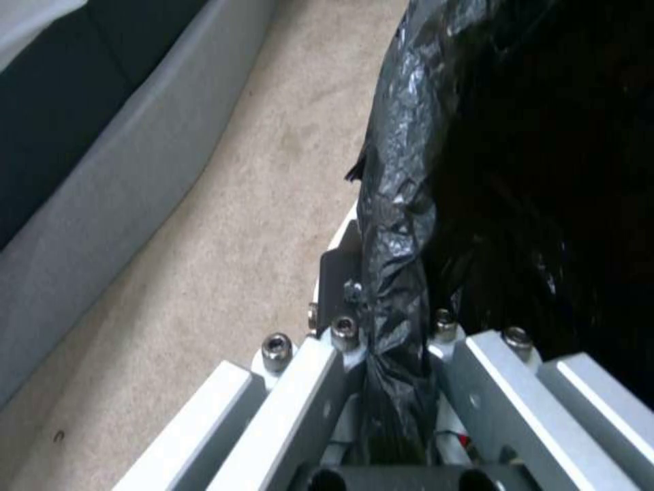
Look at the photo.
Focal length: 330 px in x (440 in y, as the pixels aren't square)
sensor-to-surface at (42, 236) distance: 51cm
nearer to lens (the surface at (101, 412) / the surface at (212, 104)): the surface at (101, 412)
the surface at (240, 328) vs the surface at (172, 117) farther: the surface at (172, 117)
